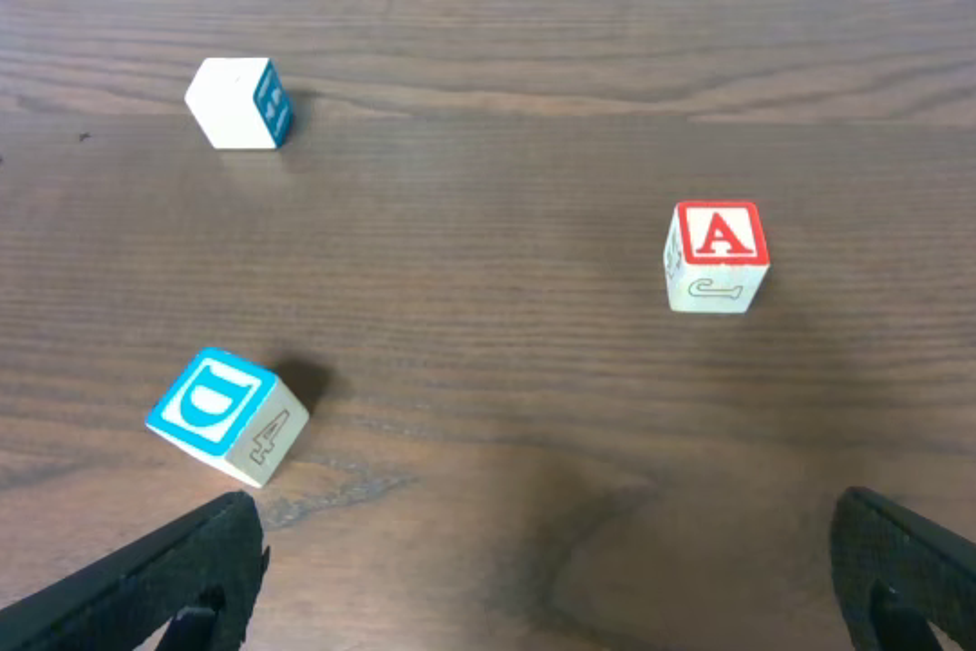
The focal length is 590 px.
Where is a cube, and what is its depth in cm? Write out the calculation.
Pixel: (235, 96)
Opposite edges: (238, 58), (238, 149)
Apparent span = 149 − 58 = 91 px
True span ≈ 4.0 cm
Distance from the camera = focal length × true span / apparent span = 590 × 4.0 / 91 = 25.9 cm
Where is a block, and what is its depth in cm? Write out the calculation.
Pixel: (230, 416)
Opposite edges: (178, 380), (286, 450)
Apparent span = √((286 − 178)² + (450 − 380)²) = 129 px
True span ≈ 3.9 cm
Distance from the camera = focal length × true span / apparent span = 590 × 3.9 / 129 = 17.8 cm
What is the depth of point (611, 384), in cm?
21.0
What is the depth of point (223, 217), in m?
0.255
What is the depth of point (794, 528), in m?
0.183
